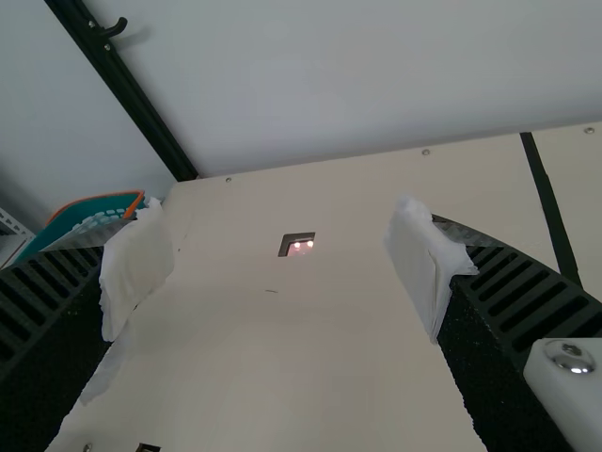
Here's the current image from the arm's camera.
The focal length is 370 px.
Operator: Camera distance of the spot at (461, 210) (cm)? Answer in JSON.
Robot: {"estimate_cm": 57.5}
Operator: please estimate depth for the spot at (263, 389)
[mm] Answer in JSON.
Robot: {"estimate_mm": 494}
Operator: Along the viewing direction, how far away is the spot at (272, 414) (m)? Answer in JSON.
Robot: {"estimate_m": 0.468}
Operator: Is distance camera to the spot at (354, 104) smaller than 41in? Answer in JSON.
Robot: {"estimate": true}
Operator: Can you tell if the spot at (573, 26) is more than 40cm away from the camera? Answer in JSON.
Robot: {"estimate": true}
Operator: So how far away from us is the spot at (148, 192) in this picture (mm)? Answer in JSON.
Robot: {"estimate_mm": 1026}
